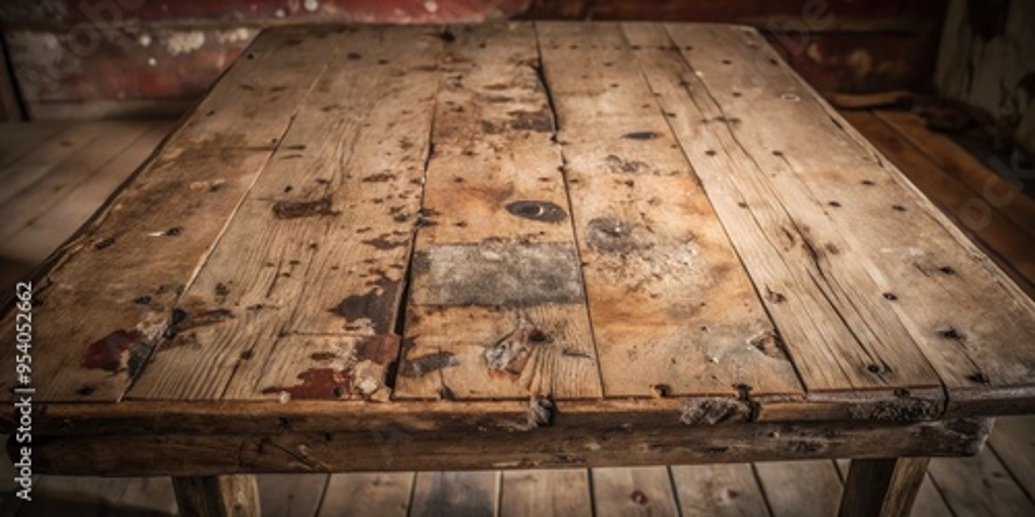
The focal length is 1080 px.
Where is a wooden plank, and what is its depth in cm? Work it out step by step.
Location: (489, 445)
Opposite edges: (34, 453), (986, 429)
Span in pixels = sqrt((986 - 34)**2 + (453 - 429)**2) = 952 px
True span ~ 94.0 cm
Depth = focal length * true span / span in pixels = 1080 * 94.0 / 952 = 106.6 cm
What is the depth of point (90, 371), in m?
1.022
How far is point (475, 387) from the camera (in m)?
1.010
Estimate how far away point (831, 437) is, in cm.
106.5
